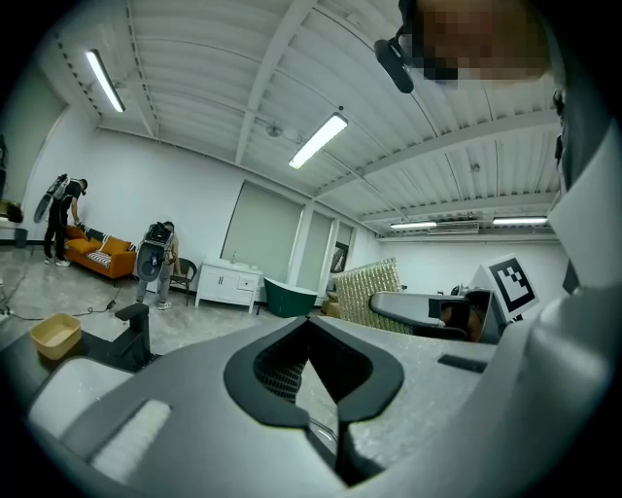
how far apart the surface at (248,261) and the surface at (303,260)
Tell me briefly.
1.35 metres
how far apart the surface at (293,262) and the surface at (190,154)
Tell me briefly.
3.36 metres
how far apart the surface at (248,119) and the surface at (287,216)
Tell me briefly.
2.26 metres
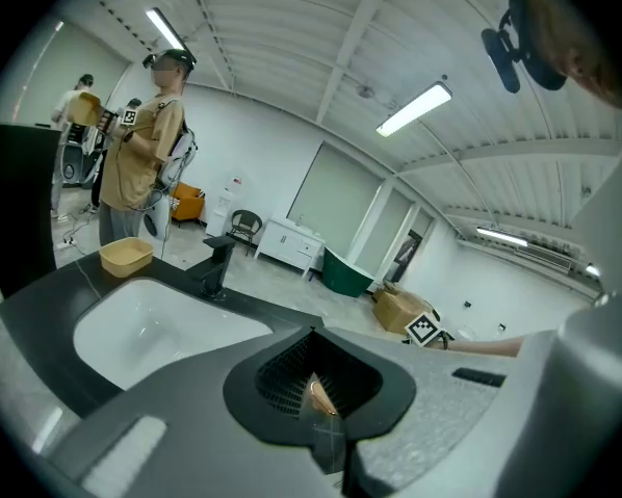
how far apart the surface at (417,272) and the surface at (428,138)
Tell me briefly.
3.33 metres
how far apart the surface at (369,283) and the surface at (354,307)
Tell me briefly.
0.63 metres
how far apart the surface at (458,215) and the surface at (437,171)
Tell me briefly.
1.49 metres
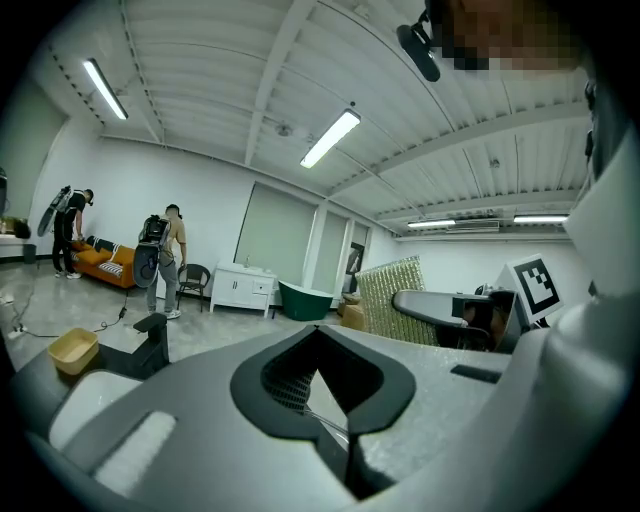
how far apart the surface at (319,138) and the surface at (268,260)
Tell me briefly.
2.49 metres
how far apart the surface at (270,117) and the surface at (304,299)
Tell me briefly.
3.00 metres
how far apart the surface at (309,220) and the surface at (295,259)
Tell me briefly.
1.02 metres
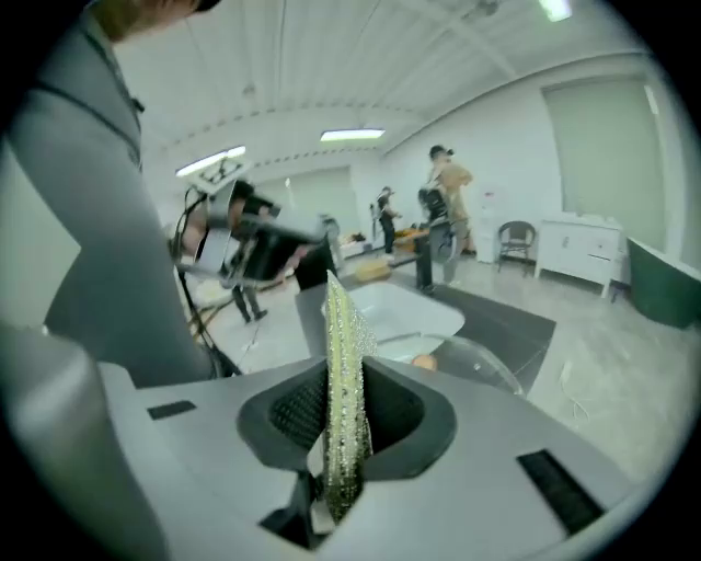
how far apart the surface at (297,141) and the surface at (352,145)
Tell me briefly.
1.50 metres
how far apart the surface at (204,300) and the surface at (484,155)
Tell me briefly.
6.02 metres
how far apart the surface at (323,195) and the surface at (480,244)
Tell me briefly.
3.91 metres
